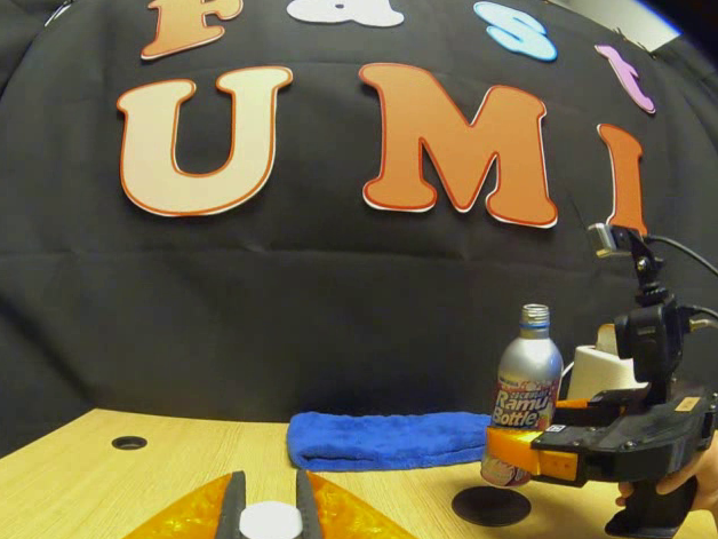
What depth would a depth sensor at the camera report for the surface at (508, 258)? Answer in inches.
Answer: About 25.0 inches
Tell me if the surface at (125, 319) is nearer to the camera than 8 inches. (Y/N)
Answer: N
The surface at (69, 156) further away than the surface at (266, 526)? (Y/N)
Answer: Y
Give me the range from the camera to the surface at (181, 65). Answer in inches.
Answer: About 22.1 inches
